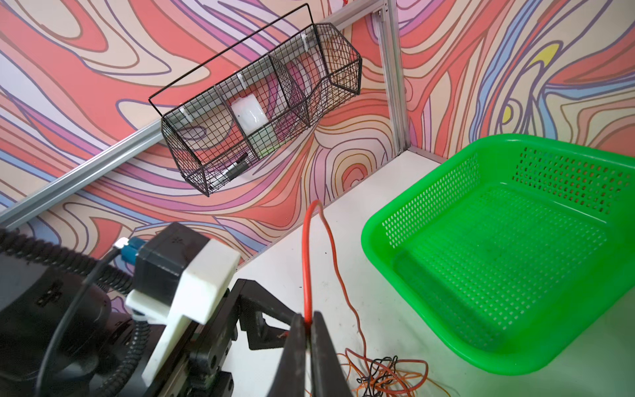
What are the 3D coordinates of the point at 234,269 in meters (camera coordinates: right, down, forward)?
(-0.040, 0.038, 0.127)

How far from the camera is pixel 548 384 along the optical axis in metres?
0.271

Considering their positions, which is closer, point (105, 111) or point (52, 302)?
point (52, 302)

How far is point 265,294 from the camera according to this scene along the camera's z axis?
20.0cm

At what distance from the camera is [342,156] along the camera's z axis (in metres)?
0.674

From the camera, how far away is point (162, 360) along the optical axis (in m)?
0.135

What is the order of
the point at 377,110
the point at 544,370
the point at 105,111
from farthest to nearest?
1. the point at 377,110
2. the point at 105,111
3. the point at 544,370

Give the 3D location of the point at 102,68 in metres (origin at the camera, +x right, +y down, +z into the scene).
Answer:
(-0.357, -0.214, 0.391)

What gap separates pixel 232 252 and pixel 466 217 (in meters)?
0.492

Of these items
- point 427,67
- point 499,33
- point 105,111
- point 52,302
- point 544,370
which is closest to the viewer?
point 52,302

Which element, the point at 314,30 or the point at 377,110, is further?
the point at 377,110

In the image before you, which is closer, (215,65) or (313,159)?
(215,65)

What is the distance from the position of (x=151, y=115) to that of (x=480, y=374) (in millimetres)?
682

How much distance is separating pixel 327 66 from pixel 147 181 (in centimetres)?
48.1

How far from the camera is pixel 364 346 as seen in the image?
1.221 feet

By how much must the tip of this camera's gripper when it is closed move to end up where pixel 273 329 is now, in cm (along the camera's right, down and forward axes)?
(-3.0, 7.1, 12.5)

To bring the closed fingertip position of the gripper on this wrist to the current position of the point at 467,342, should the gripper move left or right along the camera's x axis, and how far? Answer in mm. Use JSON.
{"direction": "right", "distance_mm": 239}

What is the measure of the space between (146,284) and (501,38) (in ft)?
1.913

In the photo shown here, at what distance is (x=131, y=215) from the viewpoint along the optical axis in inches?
20.21

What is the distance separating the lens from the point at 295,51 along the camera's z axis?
1.551 ft

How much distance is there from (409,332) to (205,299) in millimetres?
370

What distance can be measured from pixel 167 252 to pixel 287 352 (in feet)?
0.253

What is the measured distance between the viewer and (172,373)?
0.141m

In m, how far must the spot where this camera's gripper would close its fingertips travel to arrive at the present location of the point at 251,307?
0.120

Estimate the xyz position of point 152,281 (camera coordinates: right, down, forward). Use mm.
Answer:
(-75, 39, 110)

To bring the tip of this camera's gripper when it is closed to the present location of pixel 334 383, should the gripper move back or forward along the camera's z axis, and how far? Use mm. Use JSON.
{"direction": "back", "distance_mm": 35}

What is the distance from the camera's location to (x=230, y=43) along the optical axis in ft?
1.468
